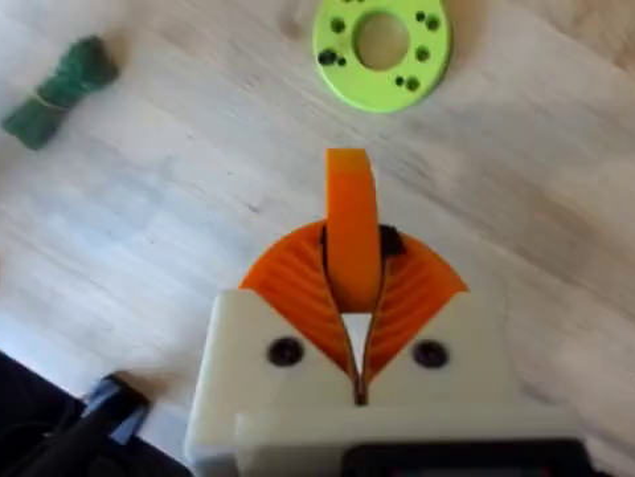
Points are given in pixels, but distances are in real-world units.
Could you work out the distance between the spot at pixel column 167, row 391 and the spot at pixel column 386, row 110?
Around 29.1 cm, point to point.
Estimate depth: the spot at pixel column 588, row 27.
Around 31.0 cm.
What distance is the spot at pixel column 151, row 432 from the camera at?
About 42.6 cm.
